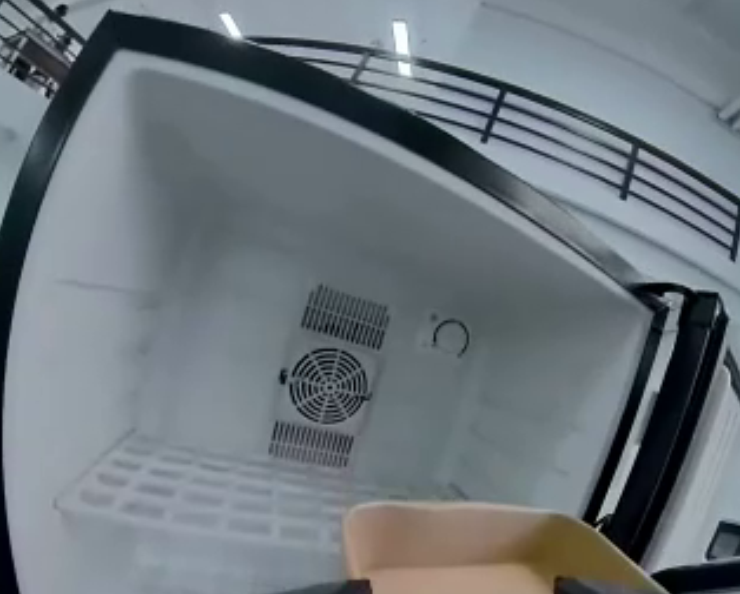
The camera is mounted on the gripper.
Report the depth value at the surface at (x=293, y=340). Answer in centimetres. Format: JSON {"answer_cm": 37.0}
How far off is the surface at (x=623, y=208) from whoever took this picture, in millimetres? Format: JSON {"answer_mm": 2338}
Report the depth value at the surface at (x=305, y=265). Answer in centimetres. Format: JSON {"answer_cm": 37.8}
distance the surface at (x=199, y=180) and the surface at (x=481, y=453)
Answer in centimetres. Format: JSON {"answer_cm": 36.6}
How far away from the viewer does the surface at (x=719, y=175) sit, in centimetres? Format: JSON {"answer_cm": 236.2}
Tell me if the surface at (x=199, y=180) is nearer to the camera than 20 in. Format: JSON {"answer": true}
